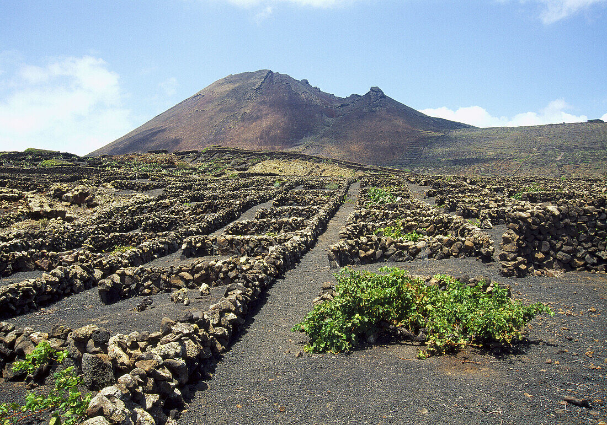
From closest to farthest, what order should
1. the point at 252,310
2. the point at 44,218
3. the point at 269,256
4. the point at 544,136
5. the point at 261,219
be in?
1. the point at 252,310
2. the point at 269,256
3. the point at 261,219
4. the point at 44,218
5. the point at 544,136

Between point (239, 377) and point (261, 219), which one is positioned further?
point (261, 219)

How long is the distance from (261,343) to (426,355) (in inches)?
115

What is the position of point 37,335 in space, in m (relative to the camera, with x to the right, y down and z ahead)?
(-4.19, 1.94, 5.77)

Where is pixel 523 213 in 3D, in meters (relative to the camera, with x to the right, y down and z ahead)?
(5.71, 0.01, 9.47)

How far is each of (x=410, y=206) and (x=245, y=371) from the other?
1761 cm

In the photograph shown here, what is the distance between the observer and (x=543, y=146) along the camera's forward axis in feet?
229

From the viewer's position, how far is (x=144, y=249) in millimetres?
13336

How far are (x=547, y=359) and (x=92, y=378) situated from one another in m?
5.93

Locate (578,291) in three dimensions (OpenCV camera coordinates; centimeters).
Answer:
(577, 166, 768)

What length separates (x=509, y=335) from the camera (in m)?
5.49

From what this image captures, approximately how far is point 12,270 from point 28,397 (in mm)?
10365

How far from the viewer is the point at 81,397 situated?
13.9ft

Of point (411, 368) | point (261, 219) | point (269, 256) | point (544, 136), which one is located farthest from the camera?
point (544, 136)

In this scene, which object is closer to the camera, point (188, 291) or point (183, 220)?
point (188, 291)

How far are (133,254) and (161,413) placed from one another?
9.35 meters

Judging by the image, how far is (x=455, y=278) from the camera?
783cm

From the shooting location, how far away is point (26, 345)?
5613 mm

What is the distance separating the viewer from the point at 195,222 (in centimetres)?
1914

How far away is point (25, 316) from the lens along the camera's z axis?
8586 millimetres

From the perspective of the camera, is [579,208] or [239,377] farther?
[579,208]

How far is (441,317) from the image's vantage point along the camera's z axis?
231 inches

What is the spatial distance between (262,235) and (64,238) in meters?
8.35
